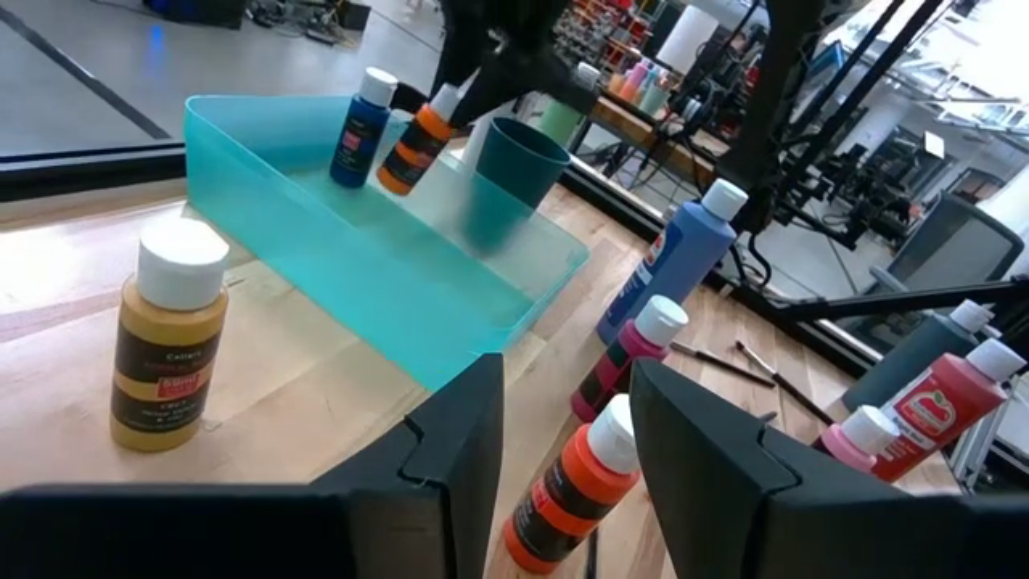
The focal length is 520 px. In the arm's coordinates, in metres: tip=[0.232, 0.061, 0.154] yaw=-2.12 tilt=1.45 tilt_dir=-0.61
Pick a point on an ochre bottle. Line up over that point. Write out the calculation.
Ochre bottle: at (172, 295)
Where the gripper would land: below the image
Offset right in the image ≈ -0.112 m
Offset up in the image ≈ 0.077 m
Image right, in the arm's axes = (cos(yaw), sin(yaw)) = (cos(-2.12), sin(-2.12)) = (-0.522, -0.853)
Image up, in the arm's axes = (-sin(yaw), cos(yaw)) = (0.853, -0.522)
Move = offset right × image right + offset up × image up = -0.112 × (-0.522, -0.853) + 0.077 × (0.853, -0.522) = (0.124, 0.055) m
New position = tip + move = (0.232, 0.061) + (0.124, 0.055) = (0.356, 0.116) m
Length of the move = √(0.124² + 0.055²) = 0.136 m
Already lined up (within 0.02 m)? 0.136 ≥ 0.02, so no
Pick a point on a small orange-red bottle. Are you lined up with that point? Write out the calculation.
Small orange-red bottle: at (590, 475)
Where the gripper would land: below the image
Offset right in the image ≈ 0.068 m
Offset up in the image ≈ 0.076 m
Image right, in the arm's axes = (cos(yaw), sin(yaw)) = (cos(-2.12), sin(-2.12)) = (-0.522, -0.853)
Image up, in the arm's axes = (-sin(yaw), cos(yaw)) = (0.853, -0.522)
Move = offset right × image right + offset up × image up = 0.068 × (-0.522, -0.853) + 0.076 × (0.853, -0.522) = (0.029, -0.098) m
New position = tip + move = (0.232, 0.061) + (0.029, -0.098) = (0.261, -0.037) m
Length of the move = √(0.029² + (-0.098)²) = 0.102 m
Lined up (within 0.02 m)? 0.102 ≥ 0.02, so no
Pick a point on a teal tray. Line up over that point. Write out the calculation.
Teal tray: at (438, 266)
Where the gripper would land: below the image
Offset right in the image ≈ -0.017 m
Offset up in the image ≈ 0.327 m
Image right, in the arm's axes = (cos(yaw), sin(yaw)) = (cos(-2.12), sin(-2.12)) = (-0.522, -0.853)
Image up, in the arm's axes = (-sin(yaw), cos(yaw)) = (0.853, -0.522)
Move = offset right × image right + offset up × image up = -0.017 × (-0.522, -0.853) + 0.327 × (0.853, -0.522) = (0.288, -0.156) m
New position = tip + move = (0.232, 0.061) + (0.288, -0.156) = (0.520, -0.095) m
Length of the move = √(0.288² + (-0.156)²) = 0.328 m
Already lined up (within 0.02 m)? 0.328 ≥ 0.02, so no
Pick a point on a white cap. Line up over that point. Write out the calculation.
White cap: at (184, 251)
Where the gripper would land: below the image
Offset right in the image ≈ -0.113 m
Offset up in the image ≈ 0.082 m
Image right, in the arm's axes = (cos(yaw), sin(yaw)) = (cos(-2.12), sin(-2.12)) = (-0.522, -0.853)
Image up, in the arm's axes = (-sin(yaw), cos(yaw)) = (0.853, -0.522)
Move = offset right × image right + offset up × image up = -0.113 × (-0.522, -0.853) + 0.082 × (0.853, -0.522) = (0.129, 0.054) m
New position = tip + move = (0.232, 0.061) + (0.129, 0.054) = (0.361, 0.115) m
Length of the move = √(0.129² + 0.054²) = 0.140 m
Already lined up (within 0.02 m)? 0.140 ≥ 0.02, so no
